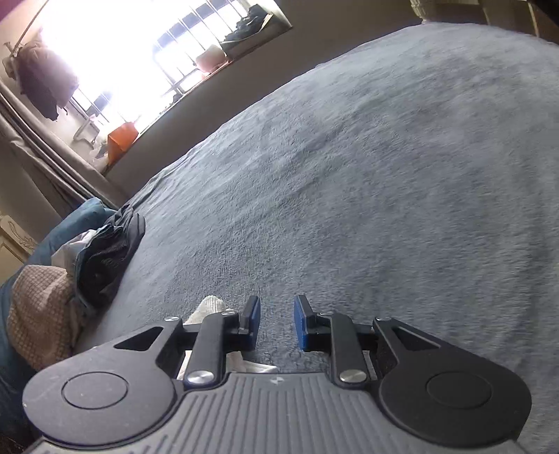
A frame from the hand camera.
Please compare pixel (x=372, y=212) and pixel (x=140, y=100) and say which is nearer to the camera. pixel (x=372, y=212)
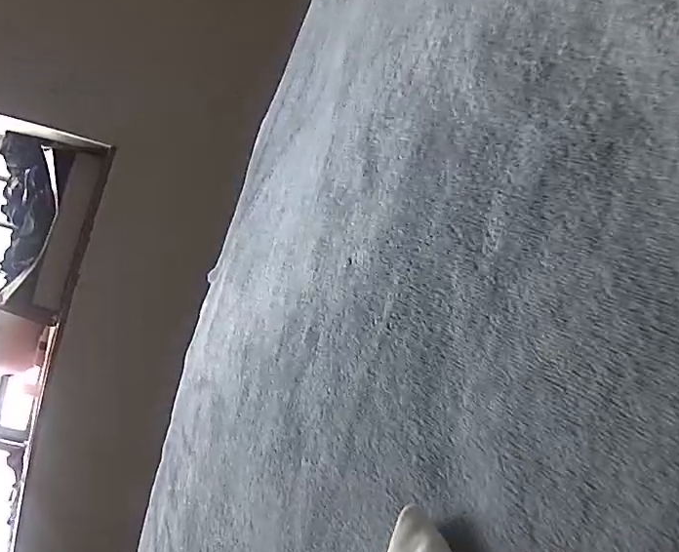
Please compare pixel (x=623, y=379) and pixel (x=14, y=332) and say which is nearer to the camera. pixel (x=623, y=379)
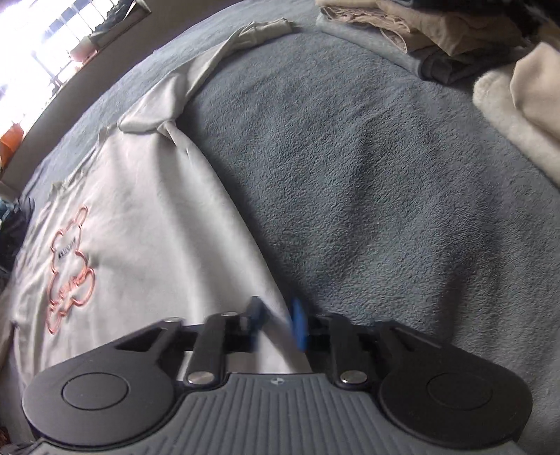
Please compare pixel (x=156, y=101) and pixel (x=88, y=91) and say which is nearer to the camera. pixel (x=156, y=101)
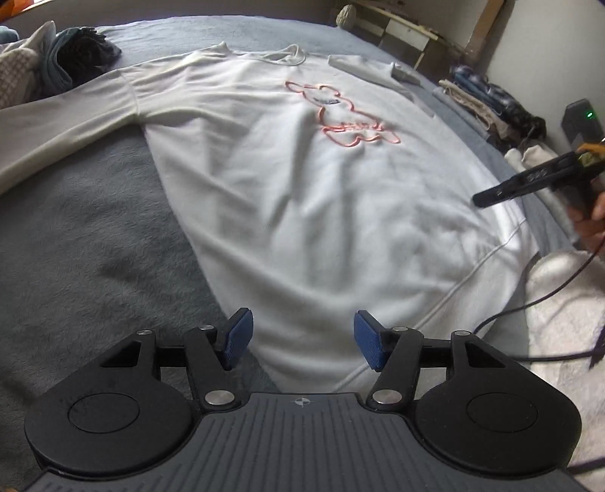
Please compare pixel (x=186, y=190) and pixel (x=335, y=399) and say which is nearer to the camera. pixel (x=335, y=399)
